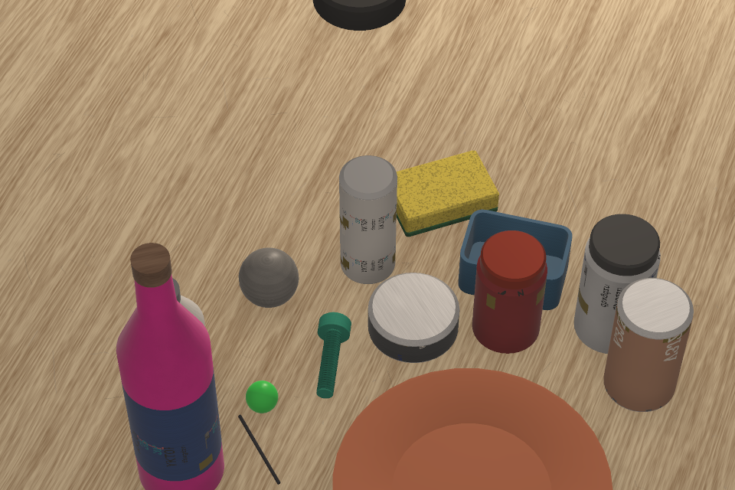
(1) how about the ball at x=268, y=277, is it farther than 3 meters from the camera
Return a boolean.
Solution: False
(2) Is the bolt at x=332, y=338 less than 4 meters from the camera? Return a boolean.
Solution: True
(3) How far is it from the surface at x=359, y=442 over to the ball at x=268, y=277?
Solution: 0.18 meters
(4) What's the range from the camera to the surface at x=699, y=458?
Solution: 1.60 meters
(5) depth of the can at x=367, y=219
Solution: 1.64 meters
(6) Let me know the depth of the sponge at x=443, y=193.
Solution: 1.76 meters
